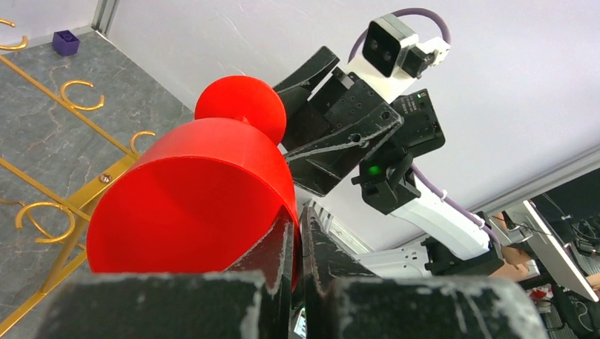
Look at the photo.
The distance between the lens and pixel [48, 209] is 52.9 centimetres.
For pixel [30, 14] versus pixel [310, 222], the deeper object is pixel [30, 14].
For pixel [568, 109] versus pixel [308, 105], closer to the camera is pixel [308, 105].
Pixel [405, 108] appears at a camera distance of 34.7 centimetres.
